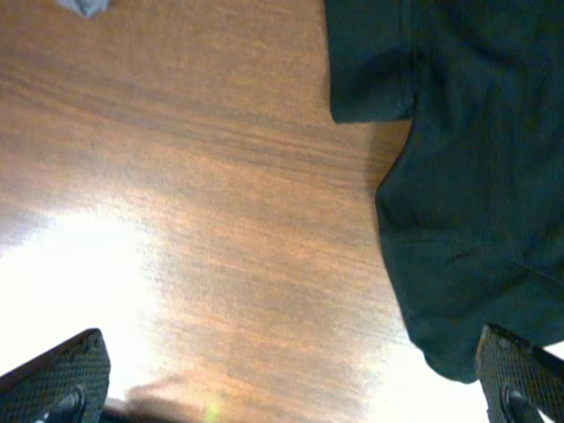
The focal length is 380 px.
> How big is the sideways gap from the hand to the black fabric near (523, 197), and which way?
18.8 cm right
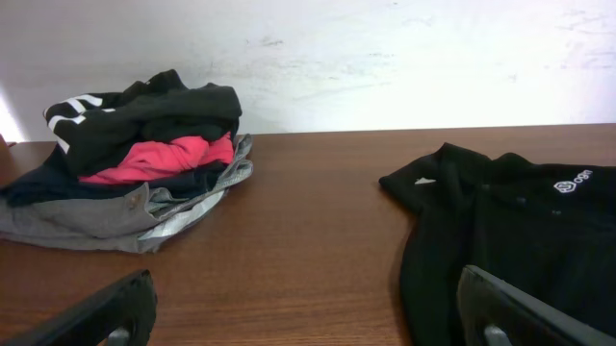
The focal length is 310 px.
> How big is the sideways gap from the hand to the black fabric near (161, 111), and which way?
17.6 cm left
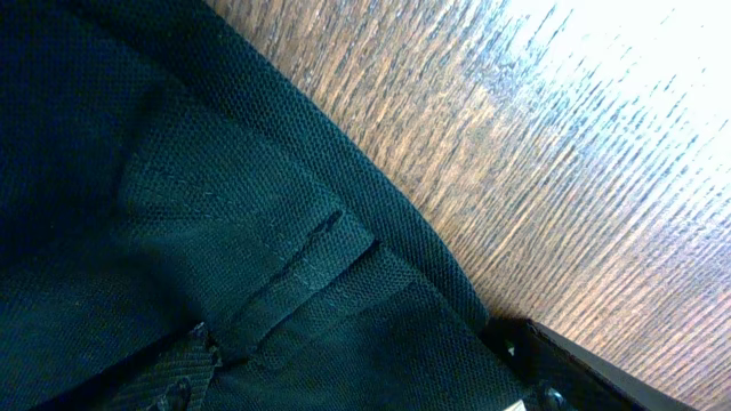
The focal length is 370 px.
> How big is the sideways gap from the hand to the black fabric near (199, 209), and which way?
3.2 cm left
